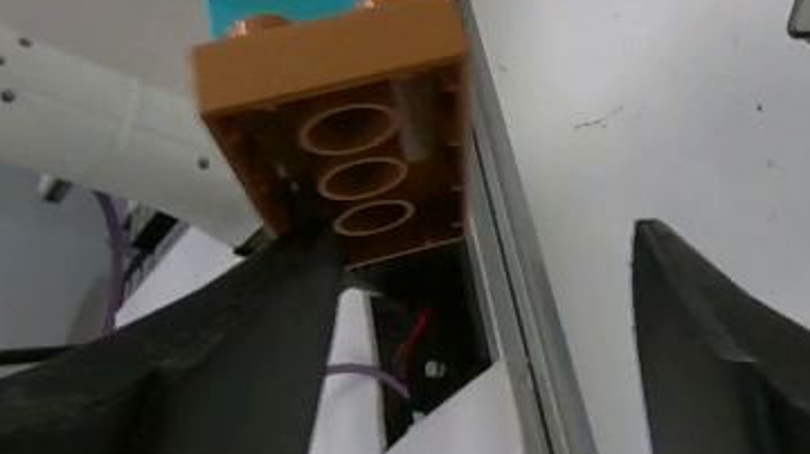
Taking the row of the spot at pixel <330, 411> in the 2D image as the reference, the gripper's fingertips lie above it.
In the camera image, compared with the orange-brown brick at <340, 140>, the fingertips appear lower.
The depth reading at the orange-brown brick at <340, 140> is 11.4 centimetres.
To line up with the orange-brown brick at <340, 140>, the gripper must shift left.
